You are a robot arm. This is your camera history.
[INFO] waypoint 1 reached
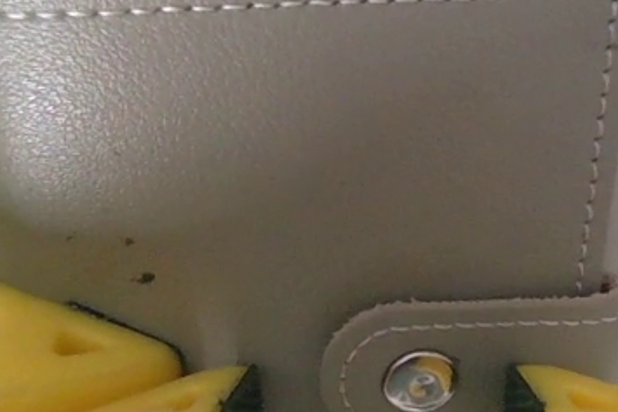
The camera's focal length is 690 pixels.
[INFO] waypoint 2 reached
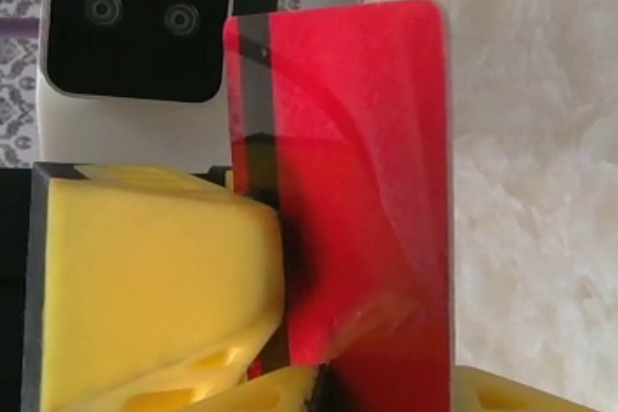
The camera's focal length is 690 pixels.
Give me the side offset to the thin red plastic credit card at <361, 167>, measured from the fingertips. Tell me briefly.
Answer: About 3 mm left.
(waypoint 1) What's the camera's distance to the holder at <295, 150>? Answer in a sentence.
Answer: I'd say 78 mm.
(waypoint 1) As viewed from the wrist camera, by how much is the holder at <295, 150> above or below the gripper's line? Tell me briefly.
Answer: 38 mm up.
